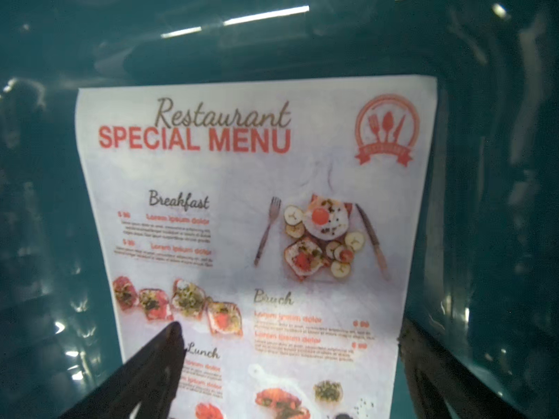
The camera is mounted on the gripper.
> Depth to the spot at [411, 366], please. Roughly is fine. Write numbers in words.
eighty-six millimetres
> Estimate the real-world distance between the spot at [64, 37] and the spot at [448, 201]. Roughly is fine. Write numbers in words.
one hundred sixty millimetres
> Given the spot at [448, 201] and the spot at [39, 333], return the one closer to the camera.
the spot at [448, 201]
